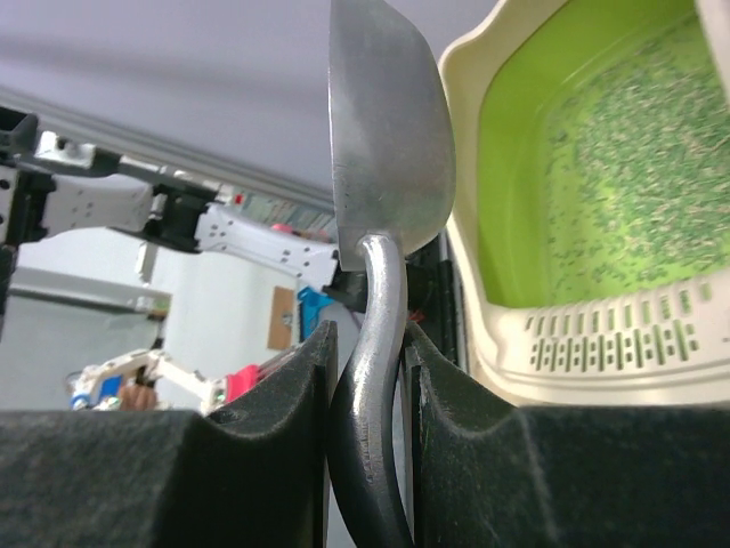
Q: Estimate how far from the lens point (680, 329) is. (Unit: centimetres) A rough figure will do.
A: I'd estimate 27 centimetres.
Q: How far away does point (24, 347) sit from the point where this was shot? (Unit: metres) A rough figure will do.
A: Roughly 2.35 metres.
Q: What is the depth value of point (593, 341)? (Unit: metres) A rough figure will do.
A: Depth: 0.31 metres.
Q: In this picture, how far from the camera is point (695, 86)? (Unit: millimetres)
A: Around 370 millimetres.
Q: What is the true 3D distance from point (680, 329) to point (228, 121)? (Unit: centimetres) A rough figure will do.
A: They're about 70 centimetres apart.
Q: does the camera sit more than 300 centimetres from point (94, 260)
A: no
